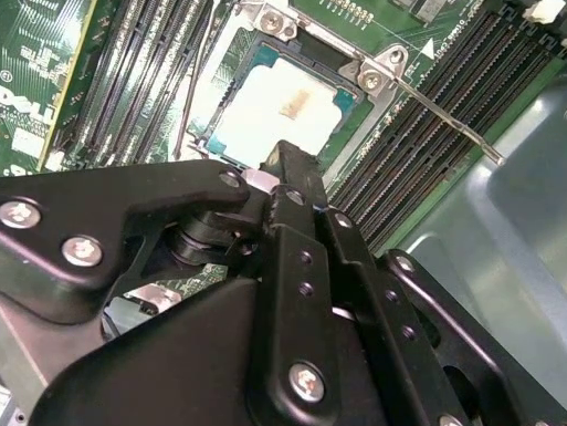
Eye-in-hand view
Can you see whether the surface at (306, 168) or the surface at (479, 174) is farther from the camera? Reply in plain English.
For the surface at (306, 168) versus the surface at (479, 174), the deeper object is the surface at (479, 174).
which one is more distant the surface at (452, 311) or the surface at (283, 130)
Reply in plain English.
Comparing how far the surface at (452, 311) and the surface at (283, 130) are from the camera, the farther is the surface at (283, 130).
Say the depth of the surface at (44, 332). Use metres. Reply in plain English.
The distance between the lens and the surface at (44, 332) is 0.06 m.
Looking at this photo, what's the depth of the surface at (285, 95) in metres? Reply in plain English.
The depth at the surface at (285, 95) is 0.18 m.
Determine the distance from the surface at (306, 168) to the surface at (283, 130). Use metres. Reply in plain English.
The real-world distance between the surface at (306, 168) and the surface at (283, 130) is approximately 0.04 m.
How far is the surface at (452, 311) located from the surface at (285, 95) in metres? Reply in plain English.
The surface at (452, 311) and the surface at (285, 95) sit about 0.11 m from each other.
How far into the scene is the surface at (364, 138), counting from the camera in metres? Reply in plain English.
Relative to the camera, the surface at (364, 138) sits at a depth of 0.20 m.
